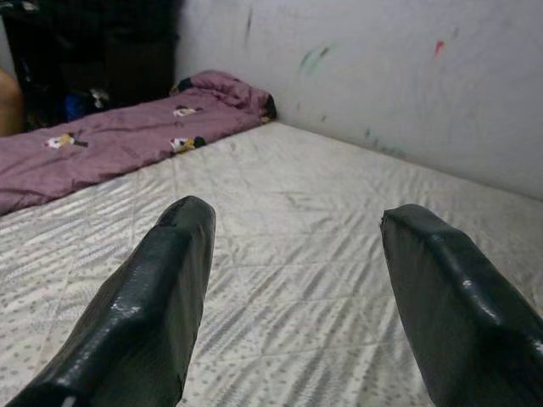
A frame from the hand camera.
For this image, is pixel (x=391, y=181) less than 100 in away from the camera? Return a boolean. true
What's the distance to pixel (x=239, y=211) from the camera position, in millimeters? ~835 mm
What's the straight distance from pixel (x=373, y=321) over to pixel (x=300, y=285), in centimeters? ~13.8 cm
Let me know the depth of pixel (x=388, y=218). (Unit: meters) ~0.103 m
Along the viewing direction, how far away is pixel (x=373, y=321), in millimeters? ~587 mm
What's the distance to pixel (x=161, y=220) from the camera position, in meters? ~0.082 m
